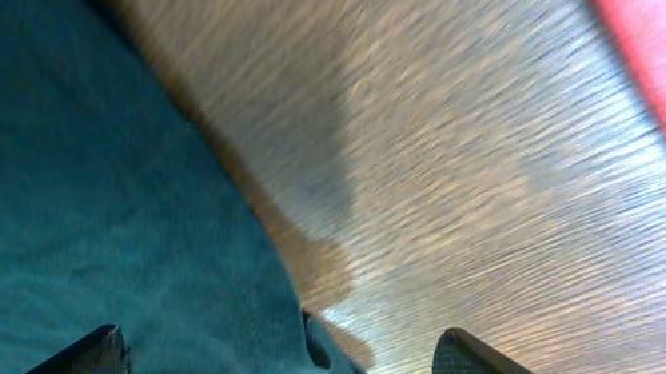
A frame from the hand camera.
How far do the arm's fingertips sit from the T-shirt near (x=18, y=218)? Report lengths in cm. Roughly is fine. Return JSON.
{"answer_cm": 13}
